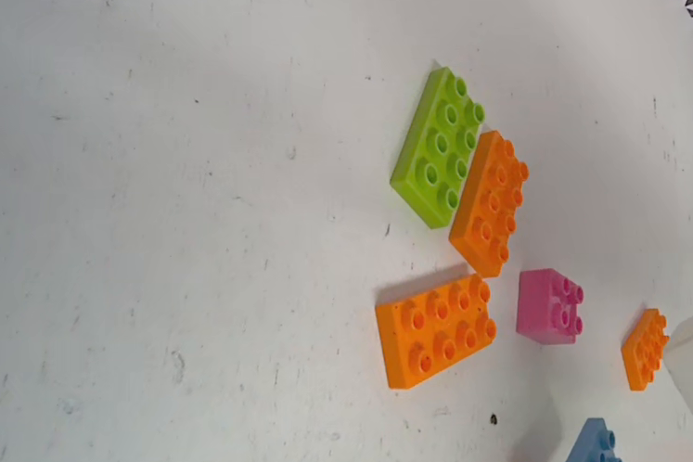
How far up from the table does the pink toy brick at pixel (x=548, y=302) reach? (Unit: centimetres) Around 2.3 cm
